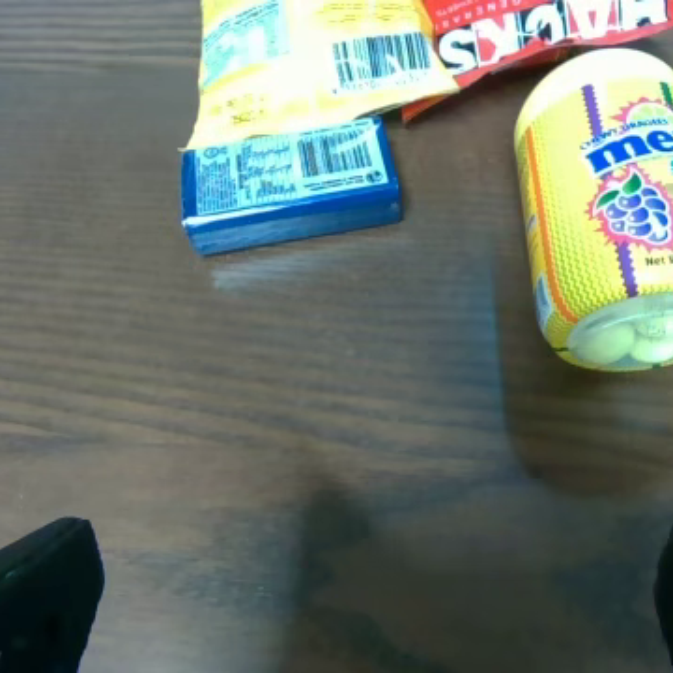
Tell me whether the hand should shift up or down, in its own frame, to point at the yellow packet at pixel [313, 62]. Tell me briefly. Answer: Move the gripper up.
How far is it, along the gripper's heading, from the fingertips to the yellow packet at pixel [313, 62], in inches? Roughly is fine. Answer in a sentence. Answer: In the pointing direction, the distance still to close between the jaws and the yellow packet at pixel [313, 62] is 7 inches.
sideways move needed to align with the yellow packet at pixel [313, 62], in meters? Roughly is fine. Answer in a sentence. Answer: The off-center distance of the yellow packet at pixel [313, 62] from the gripper centerline is 0.02 meters to the left.
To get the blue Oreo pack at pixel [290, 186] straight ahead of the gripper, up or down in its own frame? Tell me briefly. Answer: You'd move up.
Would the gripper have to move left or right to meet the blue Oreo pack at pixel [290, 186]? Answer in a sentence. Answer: The blue Oreo pack at pixel [290, 186] is positioned to the gripper's left.
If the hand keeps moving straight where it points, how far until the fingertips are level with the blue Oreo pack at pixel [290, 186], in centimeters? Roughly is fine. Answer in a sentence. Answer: Counting only the direction the gripper points, the blue Oreo pack at pixel [290, 186] is ahead of the jaw tips by 15 centimeters.
